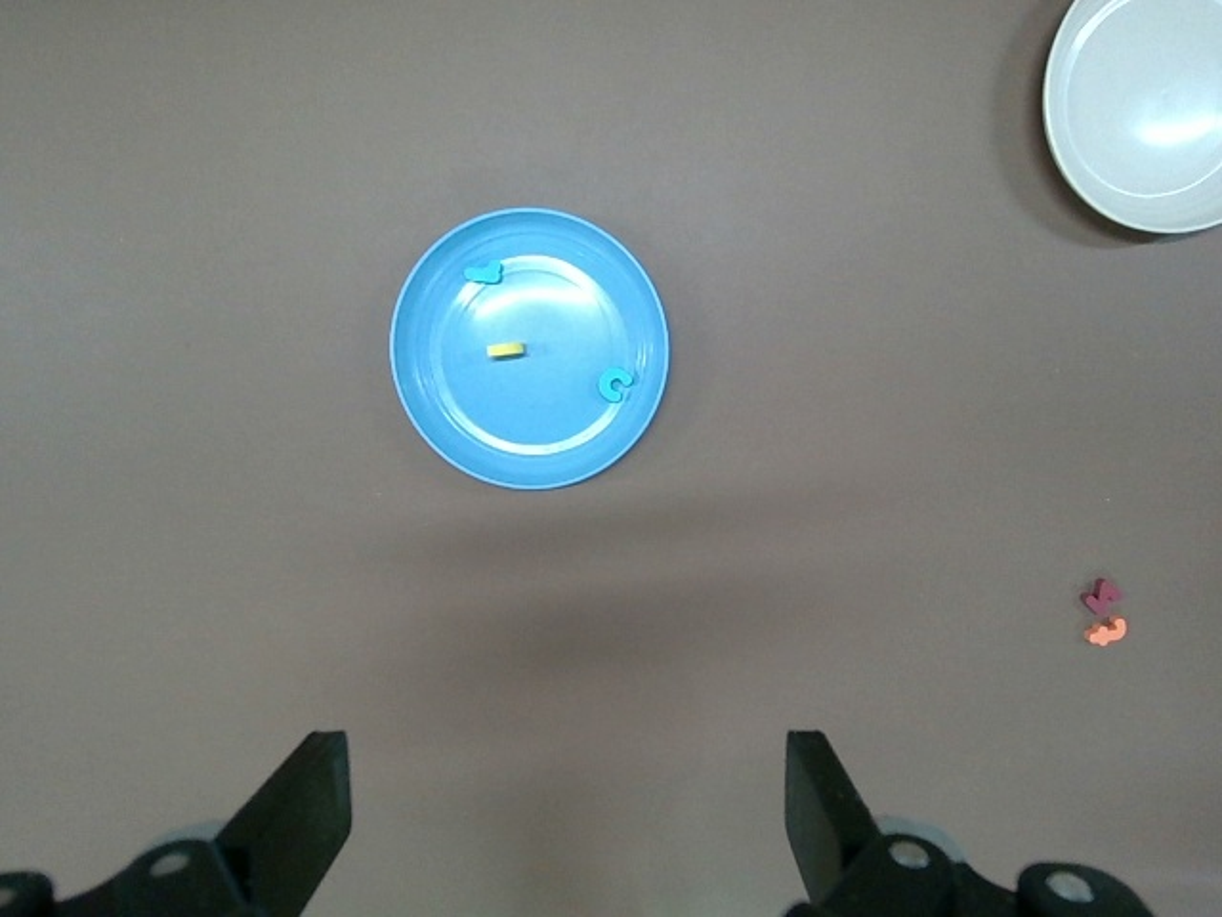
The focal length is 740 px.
Question: Tell me how wide the blue plate is. Round it. Tell me briefly.
Answer: Approximately 20 cm.

